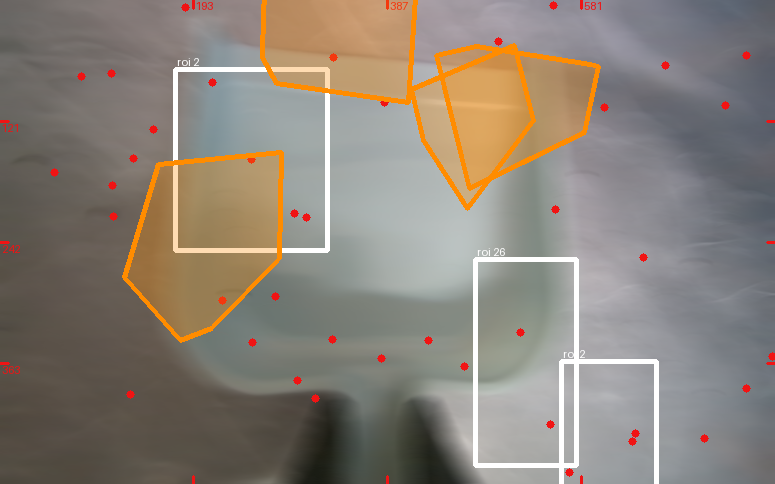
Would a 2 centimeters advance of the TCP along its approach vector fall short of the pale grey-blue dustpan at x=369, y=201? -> Yes
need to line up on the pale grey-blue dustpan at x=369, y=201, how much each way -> Left: 0.3 centimeters, up: 4.7 centimeters
